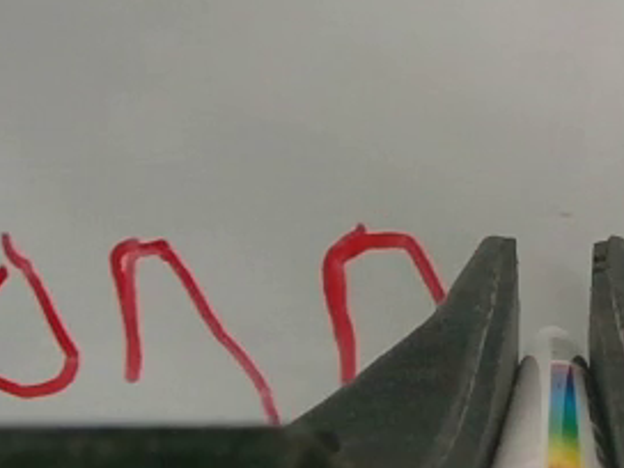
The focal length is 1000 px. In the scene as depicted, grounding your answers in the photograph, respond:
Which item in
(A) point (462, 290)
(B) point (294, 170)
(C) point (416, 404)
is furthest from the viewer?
(B) point (294, 170)

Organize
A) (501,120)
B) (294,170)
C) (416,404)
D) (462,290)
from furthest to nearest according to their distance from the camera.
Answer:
(294,170) → (501,120) → (462,290) → (416,404)

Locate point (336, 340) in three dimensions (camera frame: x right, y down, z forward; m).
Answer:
(0.006, 0.022, 0.218)

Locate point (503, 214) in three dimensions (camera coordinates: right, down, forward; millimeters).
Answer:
(36, -3, 187)

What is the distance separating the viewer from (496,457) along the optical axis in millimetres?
92

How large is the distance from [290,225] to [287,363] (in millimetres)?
36

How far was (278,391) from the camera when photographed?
0.231 metres

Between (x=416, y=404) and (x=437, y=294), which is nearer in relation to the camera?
(x=416, y=404)

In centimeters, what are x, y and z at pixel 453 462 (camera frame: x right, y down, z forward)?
(1.0, 1.6, 7.3)

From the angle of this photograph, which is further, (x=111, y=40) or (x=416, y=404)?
(x=111, y=40)

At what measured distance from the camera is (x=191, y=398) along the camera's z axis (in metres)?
0.240

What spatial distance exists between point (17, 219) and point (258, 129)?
6.0cm

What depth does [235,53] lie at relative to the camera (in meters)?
0.187

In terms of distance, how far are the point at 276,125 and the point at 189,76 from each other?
1.8cm

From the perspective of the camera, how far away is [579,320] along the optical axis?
19.4 centimetres

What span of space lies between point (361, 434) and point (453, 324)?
0.100ft

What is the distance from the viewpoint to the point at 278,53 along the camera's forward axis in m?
0.184

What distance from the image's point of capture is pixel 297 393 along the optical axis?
9.04 inches

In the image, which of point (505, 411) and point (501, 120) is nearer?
point (505, 411)

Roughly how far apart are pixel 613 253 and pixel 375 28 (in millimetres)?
64

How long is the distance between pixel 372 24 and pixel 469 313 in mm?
78

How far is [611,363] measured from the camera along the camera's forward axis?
0.095m

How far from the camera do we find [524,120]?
174 millimetres
